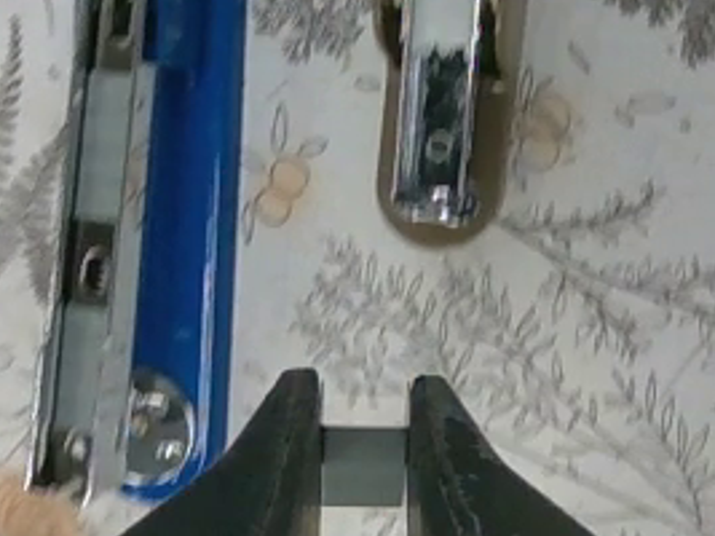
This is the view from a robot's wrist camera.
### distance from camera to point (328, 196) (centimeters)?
24.3 cm

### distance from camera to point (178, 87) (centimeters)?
23.6 cm

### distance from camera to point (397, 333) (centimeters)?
24.2 cm

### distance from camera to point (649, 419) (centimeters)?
22.8 cm

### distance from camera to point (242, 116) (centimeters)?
24.6 cm

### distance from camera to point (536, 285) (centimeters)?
23.2 cm

